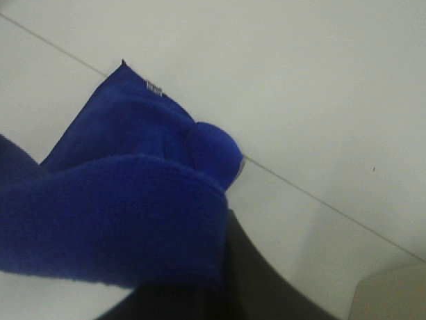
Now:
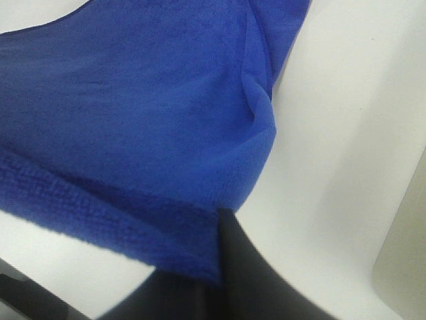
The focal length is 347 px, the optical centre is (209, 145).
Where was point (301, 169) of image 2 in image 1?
out of view
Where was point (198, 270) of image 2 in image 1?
on the gripper
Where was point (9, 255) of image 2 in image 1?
out of view
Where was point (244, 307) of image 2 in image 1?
on the gripper
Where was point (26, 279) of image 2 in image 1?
out of view
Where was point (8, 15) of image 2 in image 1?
out of view
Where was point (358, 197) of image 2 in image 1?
out of view
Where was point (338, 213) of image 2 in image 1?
out of view
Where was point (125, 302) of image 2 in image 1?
on the gripper
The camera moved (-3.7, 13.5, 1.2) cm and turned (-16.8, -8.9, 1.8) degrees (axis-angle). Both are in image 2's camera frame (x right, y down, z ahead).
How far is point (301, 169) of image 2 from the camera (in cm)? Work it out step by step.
Same point in image 1: out of view, so can't triangulate
Estimated depth ≈ 43.6 cm
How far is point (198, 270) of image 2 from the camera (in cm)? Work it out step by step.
Same point in image 1: it moves with the camera, so can't triangulate
Estimated depth ≈ 8.1 cm
